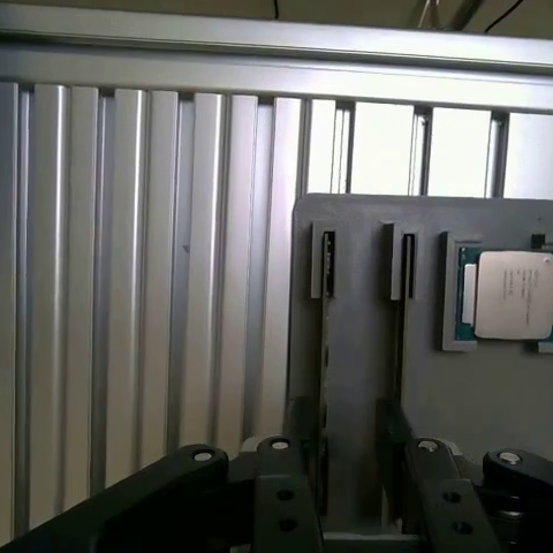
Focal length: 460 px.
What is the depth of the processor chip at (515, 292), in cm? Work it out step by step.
Physical size ≈ 4.2 cm
Edge pixels: (515, 251), (515, 339)
Apparent size = 339 - 251 = 88 px
Depth = focal length · physical size / apparent size = 460 · 4.2 / 88 = 22.0 cm
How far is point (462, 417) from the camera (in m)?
0.23
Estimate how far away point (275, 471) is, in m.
0.09
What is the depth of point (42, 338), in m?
0.24
